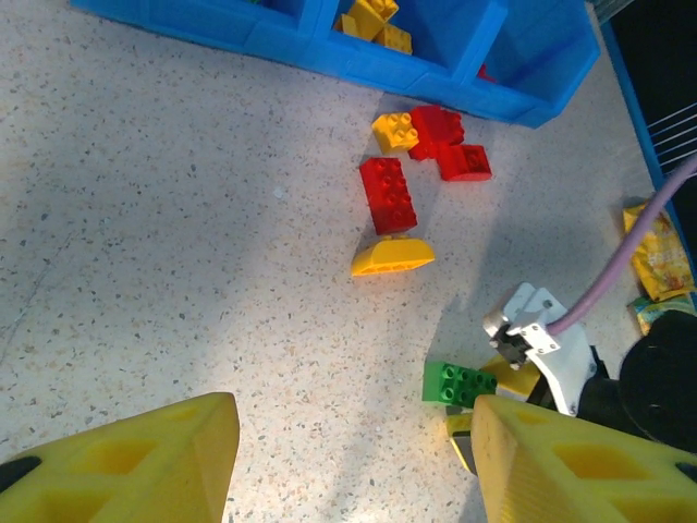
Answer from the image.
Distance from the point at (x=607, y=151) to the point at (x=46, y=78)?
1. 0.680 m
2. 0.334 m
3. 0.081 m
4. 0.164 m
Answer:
1.
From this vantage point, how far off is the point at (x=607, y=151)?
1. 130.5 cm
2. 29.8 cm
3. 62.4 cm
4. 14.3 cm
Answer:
3.
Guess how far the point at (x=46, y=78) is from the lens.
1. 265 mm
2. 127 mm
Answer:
1.
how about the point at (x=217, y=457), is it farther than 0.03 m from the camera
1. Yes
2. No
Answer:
1.
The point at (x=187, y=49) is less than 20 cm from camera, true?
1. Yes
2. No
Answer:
2.
